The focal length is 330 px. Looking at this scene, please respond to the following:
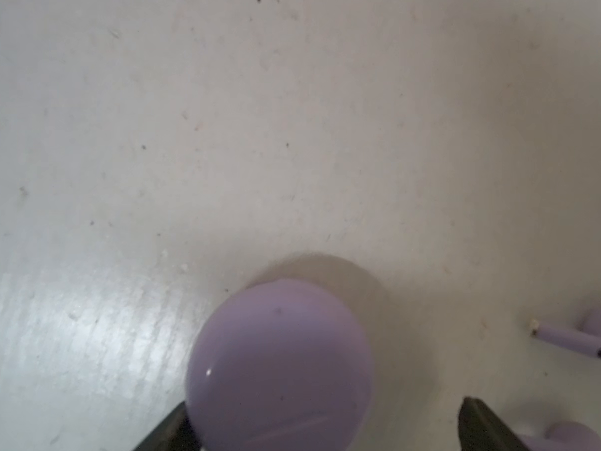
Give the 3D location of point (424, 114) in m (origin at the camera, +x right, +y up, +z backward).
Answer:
(0.038, 0.031, -0.098)

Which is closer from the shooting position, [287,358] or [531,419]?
[287,358]

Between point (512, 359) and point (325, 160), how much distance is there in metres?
0.085

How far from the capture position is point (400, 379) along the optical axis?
0.103 m

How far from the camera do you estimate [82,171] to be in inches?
3.81

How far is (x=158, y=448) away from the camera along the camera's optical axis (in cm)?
7.6

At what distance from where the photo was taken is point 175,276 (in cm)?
10.0

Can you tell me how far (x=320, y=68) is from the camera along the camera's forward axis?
0.096m

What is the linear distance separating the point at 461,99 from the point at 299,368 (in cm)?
8.6

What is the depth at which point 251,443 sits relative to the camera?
0.084 m

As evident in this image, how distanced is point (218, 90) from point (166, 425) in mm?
81

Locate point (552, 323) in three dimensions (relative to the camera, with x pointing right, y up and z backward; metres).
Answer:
(0.081, -0.030, -0.100)

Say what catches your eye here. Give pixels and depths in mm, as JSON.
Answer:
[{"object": "shut lavender case", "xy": [281, 378], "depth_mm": 83}, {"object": "earbuds", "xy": [593, 337], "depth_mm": 92}]

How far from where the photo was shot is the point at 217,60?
0.096 meters

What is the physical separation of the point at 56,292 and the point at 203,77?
2.69 inches

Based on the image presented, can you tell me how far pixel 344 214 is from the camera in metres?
0.099
